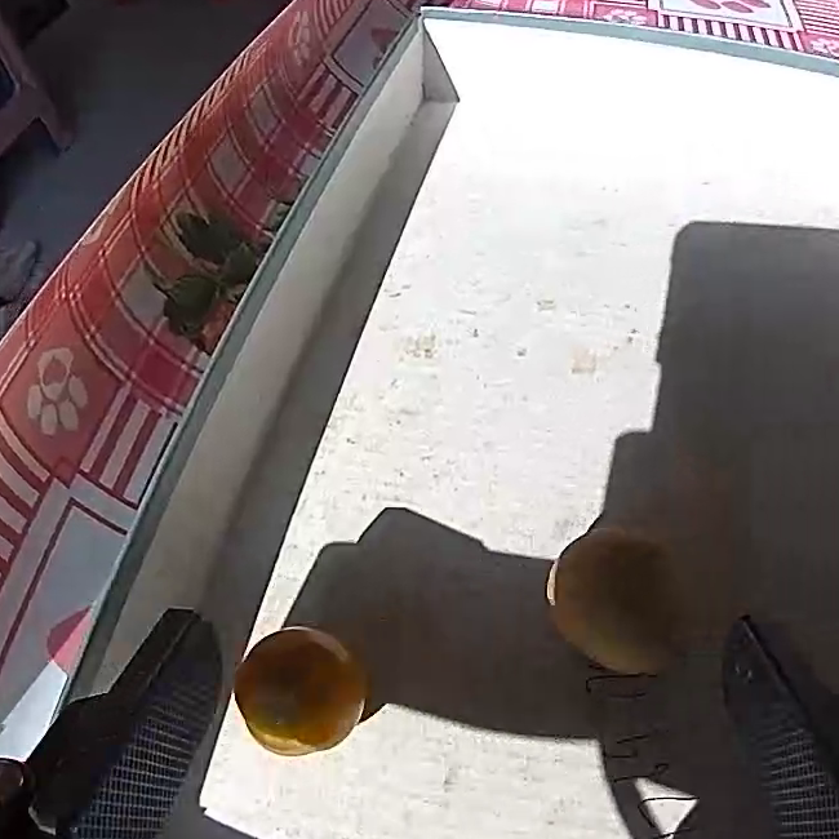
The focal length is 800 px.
**Question:** On screen, must the dull yellow fruit at (608, 584) move down or up to reach the white tray at (580, 275)?
**Answer:** up

**Question:** relative to the camera, is the dull yellow fruit at (608, 584) farther or closer than the white tray at (580, 275)?
**Answer:** closer

**Question:** Is the dull yellow fruit at (608, 584) more than 4.1 cm wide? (yes/no)
**Answer:** no

